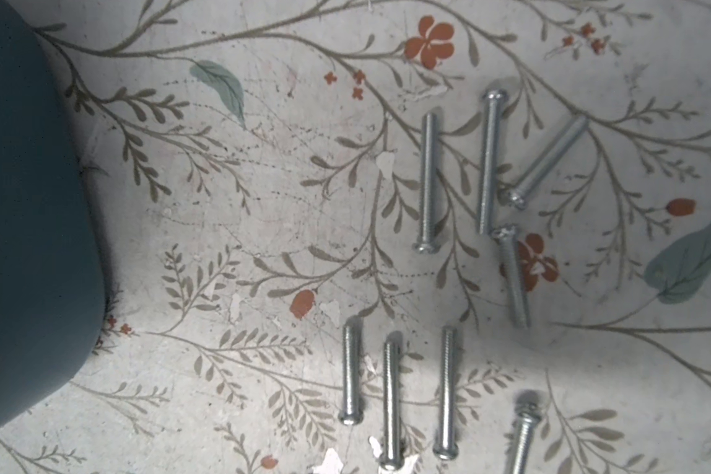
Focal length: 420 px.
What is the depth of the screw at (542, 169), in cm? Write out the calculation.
True span ≈ 3.4 cm
Endpoints: (510, 204), (588, 119)
Span in the image = √((588 - 510)² + (204 - 119)²) = 115 px
Depth = focal length × true span / span in the image = 420 × 3.4 / 115 = 12.4 cm
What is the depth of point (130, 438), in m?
0.168
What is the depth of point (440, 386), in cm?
14.8
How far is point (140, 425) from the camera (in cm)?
16.7
